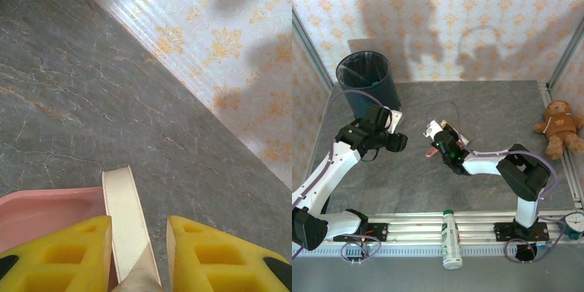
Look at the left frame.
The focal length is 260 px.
Can you confirm the dustpan at pixel (25, 220) lies to the right of the end effector? Yes or no?
Answer:
No.
How much more must the gripper move forward for its fingers to be level with the dustpan at pixel (25, 220), in cm? Leave out the unit.
Answer:
6.8
